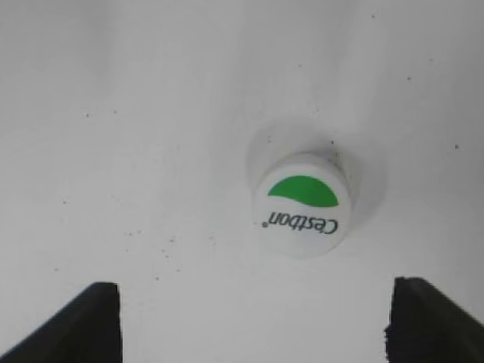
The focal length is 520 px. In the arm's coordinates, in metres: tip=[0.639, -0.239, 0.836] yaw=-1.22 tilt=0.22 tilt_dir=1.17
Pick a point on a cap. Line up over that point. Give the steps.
Cap: pixel (302, 202)
Going straight down, the gripper lands at: (277, 251)
Gap right in the picture ~ 0.007 m
Gap up in the picture ~ 0.017 m
Picture right, in the arm's axes = (cos(yaw), sin(yaw)) = (cos(-1.22), sin(-1.22)) = (0.344, -0.939)
Picture up, in the arm's axes = (-sin(yaw), cos(yaw)) = (0.939, 0.344)
Move = gap right * picture right + gap up * picture up = 0.007 * (0.344, -0.939) + 0.017 * (0.939, 0.344) = (0.018, -0.001) m
Target = tip + move = (0.639, -0.239) + (0.018, -0.001) = (0.657, -0.240) m
Distance to move = sqrt(0.018**2 + (-0.001)**2) = 0.018 m
Already lined up (within 0.02 m)? 0.018 < 0.02, so yes
